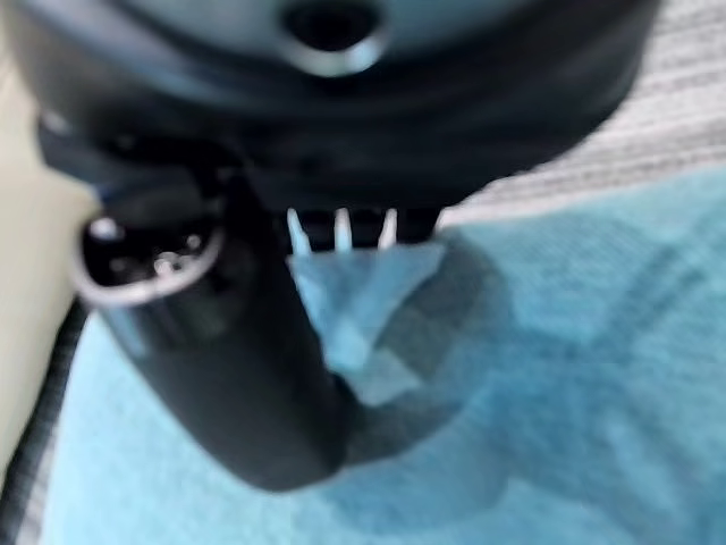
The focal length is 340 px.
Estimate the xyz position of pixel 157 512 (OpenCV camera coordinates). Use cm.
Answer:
(-8.8, 9.9, 14.8)

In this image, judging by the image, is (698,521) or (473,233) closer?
(698,521)

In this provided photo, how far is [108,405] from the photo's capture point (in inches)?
6.80

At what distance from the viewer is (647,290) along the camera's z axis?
11.6 centimetres

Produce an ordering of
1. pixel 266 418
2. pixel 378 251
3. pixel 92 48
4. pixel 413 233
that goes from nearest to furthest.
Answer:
pixel 92 48, pixel 266 418, pixel 413 233, pixel 378 251

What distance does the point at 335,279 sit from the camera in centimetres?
14.5

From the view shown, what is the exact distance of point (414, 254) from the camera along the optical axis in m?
0.140

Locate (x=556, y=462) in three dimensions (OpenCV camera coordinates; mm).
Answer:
(67, 61, 117)

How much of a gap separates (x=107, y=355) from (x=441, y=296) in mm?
175

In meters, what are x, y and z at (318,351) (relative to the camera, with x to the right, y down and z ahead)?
(-0.011, 0.016, 0.084)

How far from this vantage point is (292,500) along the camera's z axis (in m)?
0.130

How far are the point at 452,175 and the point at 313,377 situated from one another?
53 mm

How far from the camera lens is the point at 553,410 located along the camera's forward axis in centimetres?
12.2

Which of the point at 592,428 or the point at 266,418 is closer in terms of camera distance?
the point at 266,418

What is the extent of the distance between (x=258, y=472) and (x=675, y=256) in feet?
0.470

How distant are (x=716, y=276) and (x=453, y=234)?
8.5 cm

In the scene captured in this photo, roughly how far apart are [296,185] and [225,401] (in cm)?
4.5

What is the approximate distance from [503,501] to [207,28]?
148mm

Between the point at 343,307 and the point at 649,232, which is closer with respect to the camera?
the point at 649,232

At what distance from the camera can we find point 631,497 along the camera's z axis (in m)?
0.109

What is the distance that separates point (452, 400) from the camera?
0.445 feet

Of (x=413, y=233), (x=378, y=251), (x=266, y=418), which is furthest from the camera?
(x=378, y=251)

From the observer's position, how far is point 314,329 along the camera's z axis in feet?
0.275
